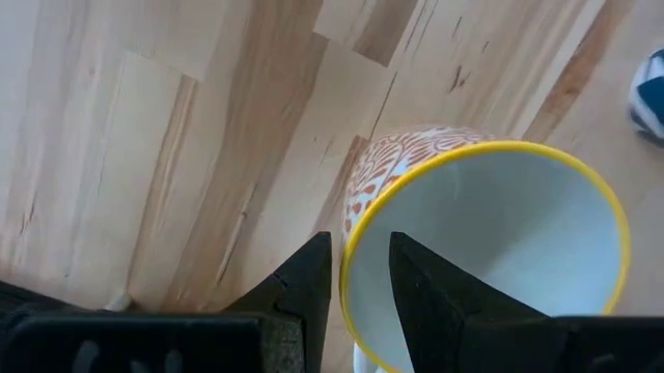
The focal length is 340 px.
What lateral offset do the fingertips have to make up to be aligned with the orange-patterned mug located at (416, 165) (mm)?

right 13

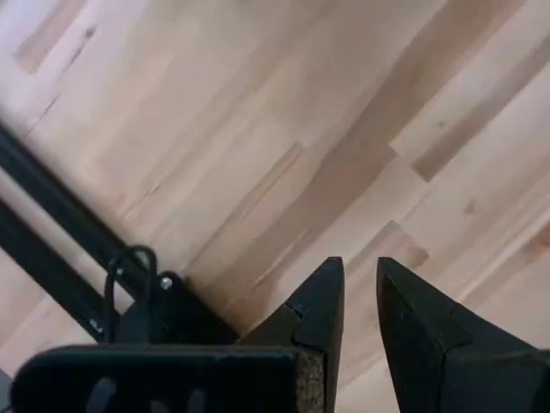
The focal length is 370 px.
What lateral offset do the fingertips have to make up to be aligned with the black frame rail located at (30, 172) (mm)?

left 271

